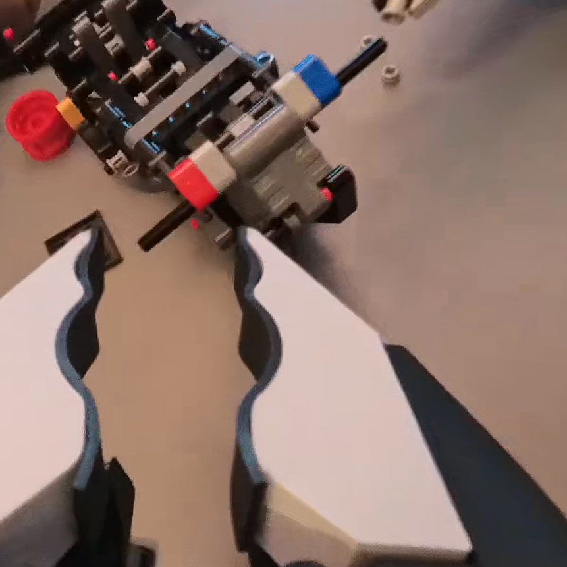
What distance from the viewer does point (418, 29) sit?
266mm

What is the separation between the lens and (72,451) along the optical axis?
0.069 meters

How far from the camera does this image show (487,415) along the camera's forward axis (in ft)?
0.660

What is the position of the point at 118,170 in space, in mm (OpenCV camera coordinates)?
(-79, -53, 235)

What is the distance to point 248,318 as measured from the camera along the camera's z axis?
10.5 cm

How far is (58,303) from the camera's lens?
0.096m

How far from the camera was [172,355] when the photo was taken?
0.220 metres

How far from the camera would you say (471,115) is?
0.807 feet

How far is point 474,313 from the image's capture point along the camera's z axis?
0.215 m

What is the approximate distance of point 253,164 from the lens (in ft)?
0.524
